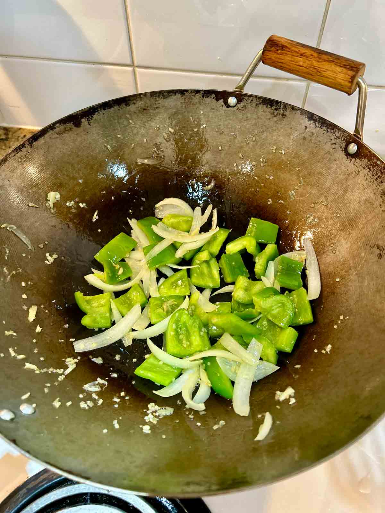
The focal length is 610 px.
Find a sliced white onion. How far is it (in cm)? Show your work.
Location: (245, 382)
Opposite edges: (237, 413), (255, 340)
Apparent span = sqrt((255 - 237)^2 + (413 - 340)^2) = 75 px
Physical span: about 6.5 cm
Depth = focal length * physical span / apparent span = 610 * 6.5 / 75 = 52.9 cm
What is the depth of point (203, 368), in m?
0.551
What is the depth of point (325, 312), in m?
0.558
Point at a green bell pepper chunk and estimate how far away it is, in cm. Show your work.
Location: (232, 324)
Opposite edges: (208, 317), (260, 332)
Apparent span = sqrt((260 - 208)^2 + (332 - 317)^2) = 54 px
Physical span: about 4.9 cm
Depth = focal length * physical span / apparent span = 610 * 4.9 / 54 = 55.4 cm
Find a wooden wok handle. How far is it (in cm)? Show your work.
Location: (312, 64)
Opposite edges: (264, 47), (357, 78)
Apparent span = sqrt((357 - 264)^2 + (78 - 47)^2) = 98 px
Physical span: about 8.7 cm
Depth = focal length * physical span / apparent span = 610 * 8.7 / 98 = 54.2 cm
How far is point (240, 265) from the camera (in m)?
0.613
